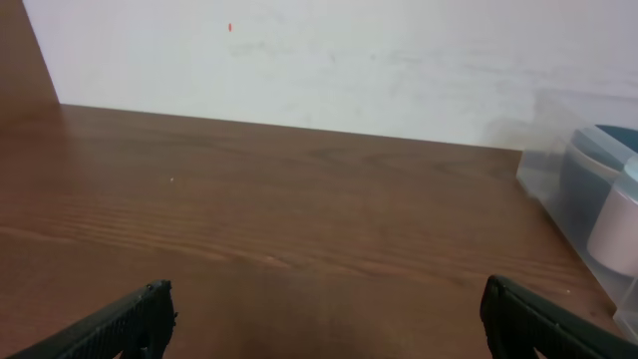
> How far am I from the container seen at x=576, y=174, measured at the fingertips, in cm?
About 42 centimeters straight-line.
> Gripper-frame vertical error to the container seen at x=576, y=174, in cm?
Go 9 centimeters down.
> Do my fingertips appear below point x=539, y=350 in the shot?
No.
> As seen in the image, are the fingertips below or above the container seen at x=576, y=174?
In the image, the fingertips are below the container seen at x=576, y=174.
